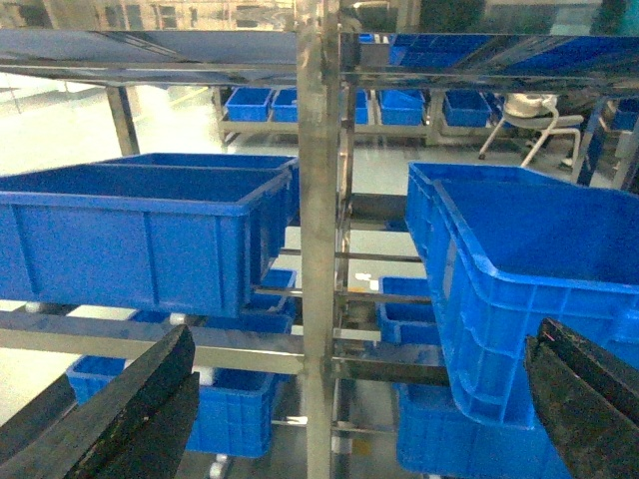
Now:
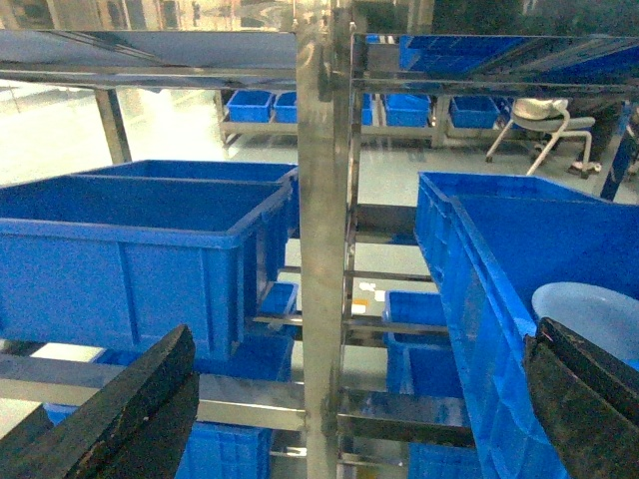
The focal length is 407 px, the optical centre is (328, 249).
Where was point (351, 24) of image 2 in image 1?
[339, 25]
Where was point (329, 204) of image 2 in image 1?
[323, 168]
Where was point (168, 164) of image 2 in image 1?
[174, 156]
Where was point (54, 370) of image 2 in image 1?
[85, 326]
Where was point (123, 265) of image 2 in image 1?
[146, 233]
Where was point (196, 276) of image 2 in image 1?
[209, 241]
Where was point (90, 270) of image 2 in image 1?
[117, 238]
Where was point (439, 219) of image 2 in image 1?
[425, 201]
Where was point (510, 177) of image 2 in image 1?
[493, 167]
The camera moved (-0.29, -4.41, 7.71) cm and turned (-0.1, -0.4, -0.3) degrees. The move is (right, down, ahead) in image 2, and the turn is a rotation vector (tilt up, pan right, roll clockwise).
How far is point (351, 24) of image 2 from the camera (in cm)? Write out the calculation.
Same point in image 1: (339, 25)
Lens distortion: small
With the camera's turn undone = (339, 25) rotated by (0.1, 0.4, 0.3) degrees = (343, 24)
Parallax in x = 343 - 351 = -8 px, too small to triangulate
Estimated depth ≈ 25.6 cm
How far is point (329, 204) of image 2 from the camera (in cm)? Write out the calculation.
Same point in image 1: (323, 168)
Lens distortion: small
With the camera's turn undone = (323, 168) rotated by (0.1, 0.4, 0.3) degrees = (326, 167)
Parallax in y = 167 - 204 = -37 px
Pixels from centre = 167 - 249 = -82 px
Depth = (focal length × move down - pixels from centre × move ahead) / parallax = (407 × (-4.41) - (-82) × 7.71) / (-37) = (-1794.87 - (-632.22)) / (-37) = -1162.65 / (-37) = 31.4 cm
